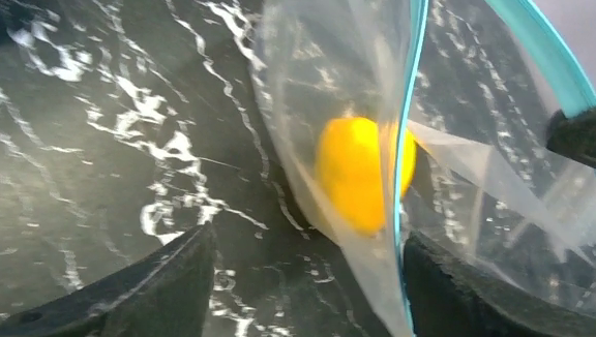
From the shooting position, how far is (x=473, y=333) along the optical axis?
84 mm

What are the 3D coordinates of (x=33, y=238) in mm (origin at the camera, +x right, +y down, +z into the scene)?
(-152, 41, 260)

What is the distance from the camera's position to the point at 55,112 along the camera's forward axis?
0.918 feet

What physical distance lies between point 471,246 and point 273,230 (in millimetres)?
238

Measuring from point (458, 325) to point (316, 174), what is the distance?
265 millimetres

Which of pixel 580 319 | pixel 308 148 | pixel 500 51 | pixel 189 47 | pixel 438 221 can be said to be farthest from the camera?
pixel 500 51

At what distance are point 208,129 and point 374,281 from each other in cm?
19.0

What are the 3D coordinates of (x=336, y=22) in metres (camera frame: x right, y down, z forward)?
(0.037, -0.136, 0.421)

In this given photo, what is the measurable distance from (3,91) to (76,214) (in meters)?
0.083

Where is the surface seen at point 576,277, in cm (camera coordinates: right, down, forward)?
(27.1, 10.6, 41.8)

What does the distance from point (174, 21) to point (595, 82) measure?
0.549 m

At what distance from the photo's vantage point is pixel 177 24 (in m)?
0.335

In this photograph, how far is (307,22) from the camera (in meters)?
0.402

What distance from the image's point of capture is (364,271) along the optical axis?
379mm

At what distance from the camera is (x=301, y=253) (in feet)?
1.165

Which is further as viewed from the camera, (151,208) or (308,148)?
(308,148)

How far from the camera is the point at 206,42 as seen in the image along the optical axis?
344 mm

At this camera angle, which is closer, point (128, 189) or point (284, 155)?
point (128, 189)

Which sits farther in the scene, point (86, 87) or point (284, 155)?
point (284, 155)

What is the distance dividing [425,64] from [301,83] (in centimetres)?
17.0

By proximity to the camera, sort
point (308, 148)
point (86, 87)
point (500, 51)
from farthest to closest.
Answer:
point (500, 51)
point (308, 148)
point (86, 87)

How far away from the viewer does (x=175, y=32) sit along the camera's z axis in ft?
1.091

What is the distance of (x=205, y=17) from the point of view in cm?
34.9
